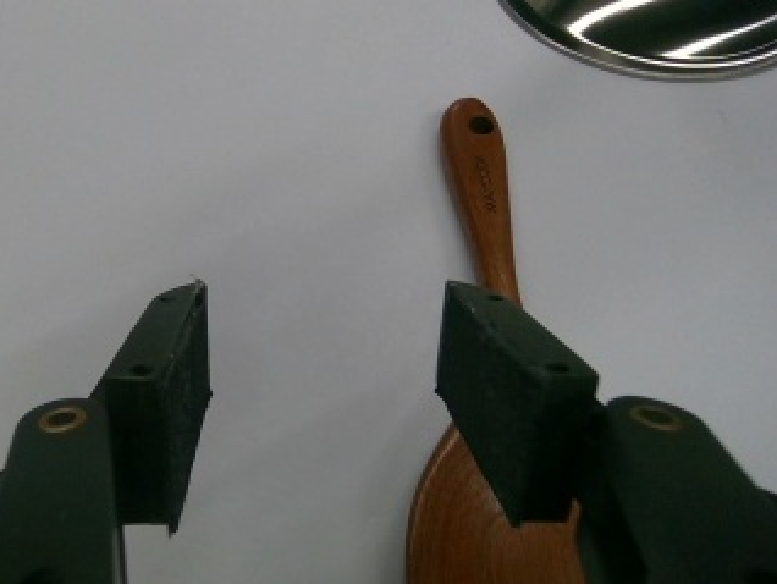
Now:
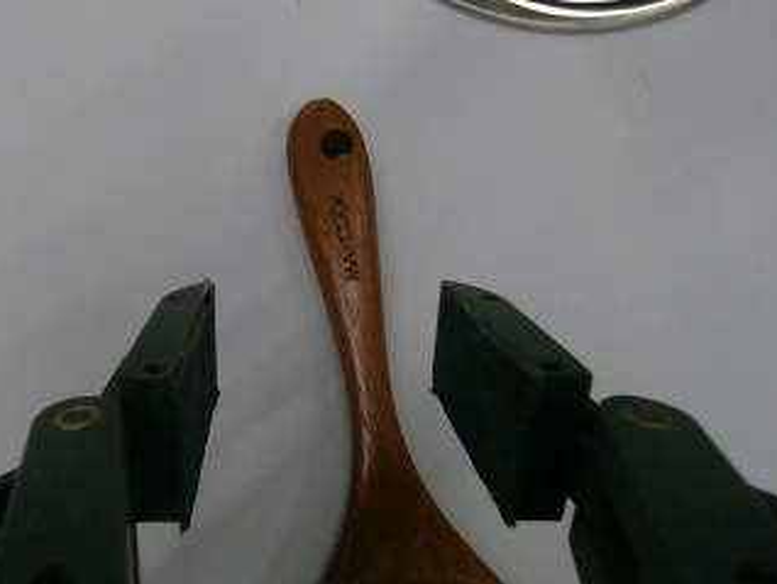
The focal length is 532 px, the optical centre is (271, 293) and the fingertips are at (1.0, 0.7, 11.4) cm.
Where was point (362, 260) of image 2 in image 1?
[499, 199]
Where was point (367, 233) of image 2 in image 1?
[503, 184]
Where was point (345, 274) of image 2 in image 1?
[487, 207]
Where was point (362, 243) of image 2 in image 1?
[499, 188]
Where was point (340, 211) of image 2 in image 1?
[483, 166]
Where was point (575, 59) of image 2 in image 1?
[666, 98]
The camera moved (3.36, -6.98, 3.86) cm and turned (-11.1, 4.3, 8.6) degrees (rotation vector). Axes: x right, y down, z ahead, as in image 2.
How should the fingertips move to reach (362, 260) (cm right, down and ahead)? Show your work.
Same point in image 1: (499, 199)
Lens distortion: small
With the camera's turn undone = (499, 199) rotated by (11.1, -4.3, -8.6) degrees = (441, 60)
Shift in y = 60 - 260 = -200 px
Pixels from centre = 60 - 293 = -233 px
Depth = (focal length * move down - pixels from centre * move ahead) / shift = (532 * (-6.98) - (-233) * 3.86) / (-200) = (-3713.36 - (-899.38)) / (-200) = -2813.98 / (-200) = 14.1 cm
Right of the camera = (x - centre x) * depth / focal length = (362 - 271) * 14.1 / 532 = 2.4 cm
Down from the camera = (y - centre y) * depth / focal length = (260 - 293) * 14.1 / 532 = -0.9 cm
From the fingertips = (right, down, depth) - fingertips = (2.4, -0.9, 14.1) - (1.0, 0.7, 11.4) = (1.4, -1.6, 2.7) cm
Between the fingers? no
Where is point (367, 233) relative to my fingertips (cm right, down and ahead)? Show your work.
Same point in image 1: (503, 184)
Lens distortion: small
With the camera's turn undone = (503, 184) rotated by (11.1, -4.3, -8.6) degrees = (443, 43)
Shift in y = 43 - 233 = -190 px
Pixels from centre = 43 - 293 = -250 px
Depth = (focal length * move down - pixels from centre * move ahead) / shift = (532 * (-6.98) - (-250) * 3.86) / (-190) = (-3713.36 - (-965)) / (-190) = -2748.36 / (-190) = 14.5 cm
Right of the camera = (x - centre x) * depth / focal length = (367 - 271) * 14.5 / 532 = 2.6 cm
Down from the camera = (y - centre y) * depth / focal length = (233 - 293) * 14.5 / 532 = -1.6 cm
From the fingertips = (right, down, depth) - fingertips = (2.6, -1.6, 14.5) - (1.0, 0.7, 11.4) = (1.6, -2.3, 3.1) cm
Between the fingers? no
